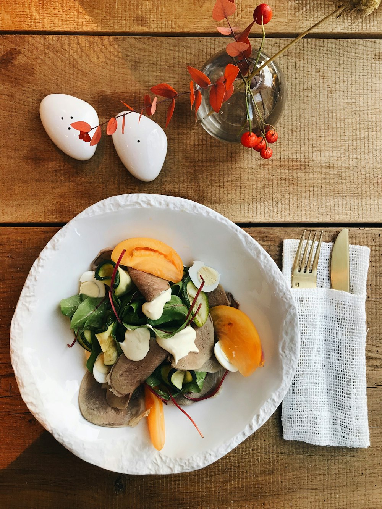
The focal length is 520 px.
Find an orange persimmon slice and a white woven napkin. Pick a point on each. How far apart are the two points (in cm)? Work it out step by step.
Orange persimmon slice: at (150, 258), depth ≈ 50.3 cm
White woven napkin: at (329, 356), depth ≈ 55.2 cm
Offset across the image ≈ 21.2 cm
Depth offset = 55.2 − 50.3 = 4.9 cm
Distance = √(offset across the image² + depth offset²) = √(21.2² + 4.9²) = 21.8 cm
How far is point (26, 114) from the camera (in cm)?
54.6
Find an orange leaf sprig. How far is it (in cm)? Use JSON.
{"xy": [170, 97], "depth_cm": 47.4}
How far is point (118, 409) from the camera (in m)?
0.518
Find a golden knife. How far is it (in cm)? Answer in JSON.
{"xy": [340, 262], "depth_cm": 55.0}
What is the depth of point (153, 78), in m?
0.547
